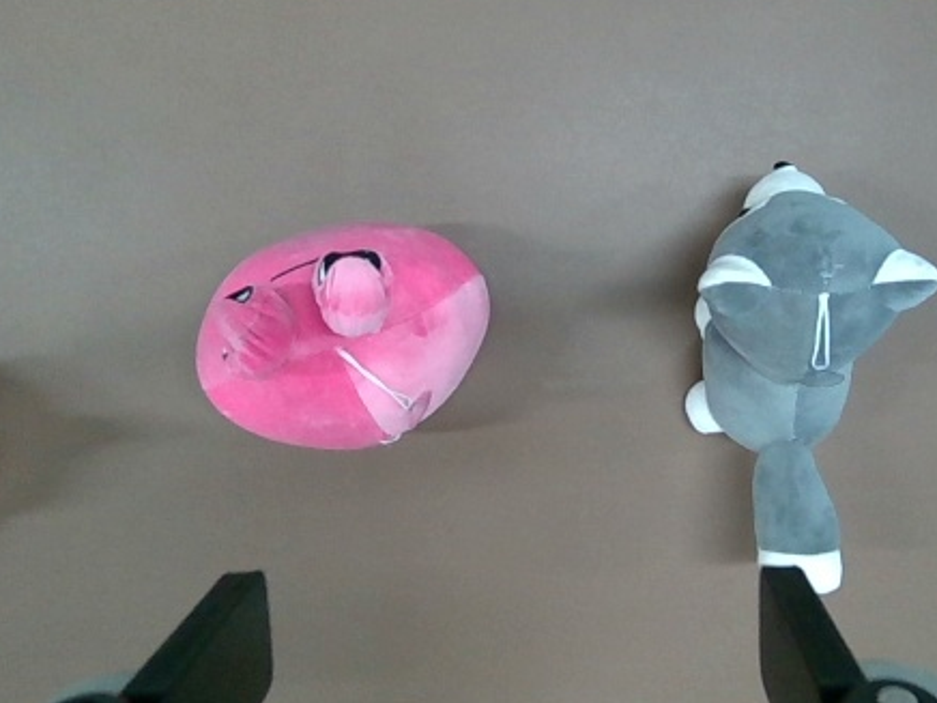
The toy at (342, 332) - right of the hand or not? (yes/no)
No
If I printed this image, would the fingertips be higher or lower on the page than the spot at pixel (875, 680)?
The fingertips are higher in the image.
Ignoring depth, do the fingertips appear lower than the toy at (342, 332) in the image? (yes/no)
Yes.
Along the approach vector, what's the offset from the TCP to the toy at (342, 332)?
Counting only the direction the gripper points, the toy at (342, 332) is ahead of the jaw tips by 27.9 centimetres.
